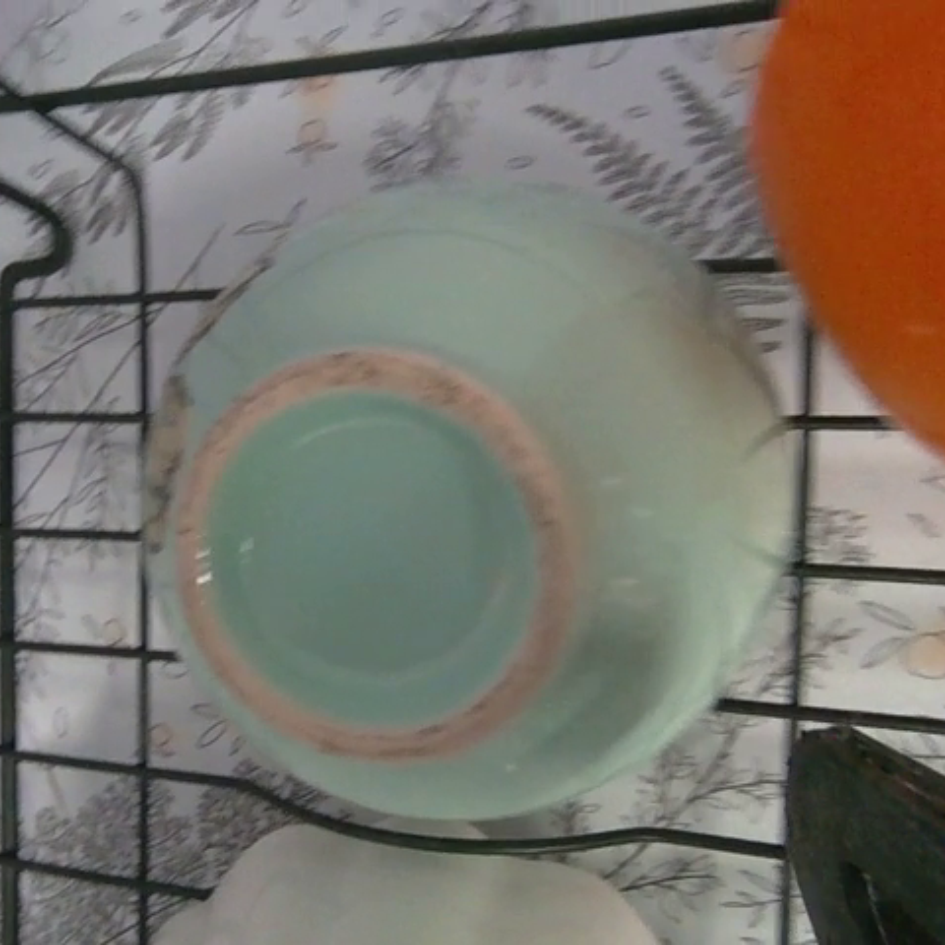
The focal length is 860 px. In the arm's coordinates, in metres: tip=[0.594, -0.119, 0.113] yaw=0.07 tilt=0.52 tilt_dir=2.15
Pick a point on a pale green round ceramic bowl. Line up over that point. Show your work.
Pale green round ceramic bowl: at (471, 461)
Spot straight below the gripper: (416, 739)
Error right in the image ≈ 0.009 m
Error up in the image ≈ 0.035 m
Image right, in the arm's axes = (cos(yaw), sin(yaw)) = (cos(0.07), sin(0.07)) = (0.998, 0.070)
Image up, in the arm's axes = (-sin(yaw), cos(yaw)) = (-0.070, 0.998)
Move = error right × image right + error up × image up = 0.009 × (0.998, 0.070) + 0.035 × (-0.070, 0.998) = (0.007, 0.036) m
Target = tip + move = (0.594, -0.119) + (0.007, 0.036) = (0.601, -0.083) m
Length of the move = √(0.007² + 0.036²) = 0.037 m
Already lined up (within 0.02 m)? 0.037 ≥ 0.02, so no
